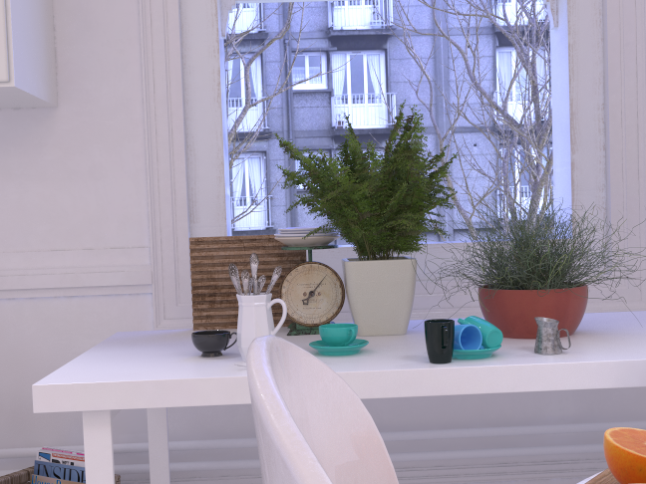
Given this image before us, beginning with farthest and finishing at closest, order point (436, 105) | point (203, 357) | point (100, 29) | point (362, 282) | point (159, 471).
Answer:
point (436, 105), point (100, 29), point (159, 471), point (362, 282), point (203, 357)

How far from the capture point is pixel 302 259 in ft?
7.37

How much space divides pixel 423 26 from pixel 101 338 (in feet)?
13.0

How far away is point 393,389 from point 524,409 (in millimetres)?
1161

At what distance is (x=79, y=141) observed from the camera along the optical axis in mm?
2534

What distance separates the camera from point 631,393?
2.60 m

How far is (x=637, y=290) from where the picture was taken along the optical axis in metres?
2.59

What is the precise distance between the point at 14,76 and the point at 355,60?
394 cm

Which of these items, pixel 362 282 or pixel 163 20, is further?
pixel 163 20

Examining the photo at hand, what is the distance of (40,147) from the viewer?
253 cm

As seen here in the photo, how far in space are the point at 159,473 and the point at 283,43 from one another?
13.5ft

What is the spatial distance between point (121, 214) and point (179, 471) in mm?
753

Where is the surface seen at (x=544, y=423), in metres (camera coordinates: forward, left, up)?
(2.59, -0.66, -0.54)

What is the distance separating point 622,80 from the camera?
2574mm

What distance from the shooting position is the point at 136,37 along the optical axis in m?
2.53

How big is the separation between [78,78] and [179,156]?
36cm

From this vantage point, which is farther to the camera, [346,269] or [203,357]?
[346,269]

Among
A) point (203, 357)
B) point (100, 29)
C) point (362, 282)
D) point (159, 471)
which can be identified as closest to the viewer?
point (203, 357)

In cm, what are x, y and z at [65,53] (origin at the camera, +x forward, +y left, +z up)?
(253, 73, 53)

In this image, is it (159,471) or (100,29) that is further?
(100,29)

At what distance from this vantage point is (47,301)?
2542 millimetres

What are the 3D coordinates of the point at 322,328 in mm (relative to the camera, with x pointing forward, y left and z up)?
(1752, 1, -171)

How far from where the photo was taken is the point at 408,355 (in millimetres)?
1717
